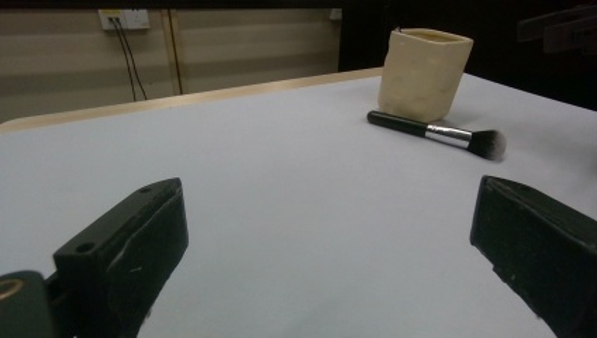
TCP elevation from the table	10.2 cm
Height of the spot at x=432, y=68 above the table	8.0 cm
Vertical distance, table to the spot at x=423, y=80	6.5 cm
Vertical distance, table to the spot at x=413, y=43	10.4 cm
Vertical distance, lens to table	17.0 cm
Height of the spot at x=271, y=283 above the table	0.0 cm
